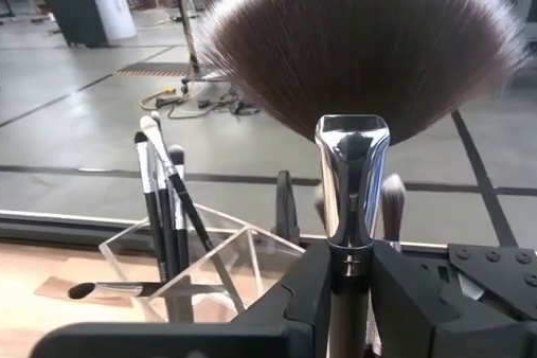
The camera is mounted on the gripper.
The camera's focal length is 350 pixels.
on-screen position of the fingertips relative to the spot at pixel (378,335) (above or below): above
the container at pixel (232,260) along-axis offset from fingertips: 0.067 m
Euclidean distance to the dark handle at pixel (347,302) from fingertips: 0.018 m
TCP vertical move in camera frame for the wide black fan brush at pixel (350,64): up
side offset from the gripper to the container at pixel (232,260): 0.057 m to the left
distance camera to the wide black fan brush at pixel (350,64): 0.089 m
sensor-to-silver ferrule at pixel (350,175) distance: 0.089 m
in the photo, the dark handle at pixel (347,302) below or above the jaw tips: below
